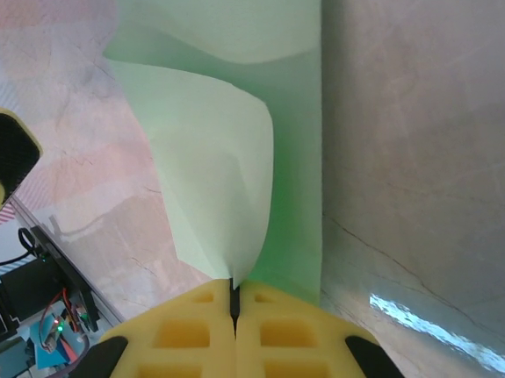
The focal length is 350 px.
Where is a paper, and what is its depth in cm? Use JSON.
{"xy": [210, 132], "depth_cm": 10.6}
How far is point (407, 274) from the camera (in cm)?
8.0
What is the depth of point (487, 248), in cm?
6.5
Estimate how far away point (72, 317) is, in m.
0.428
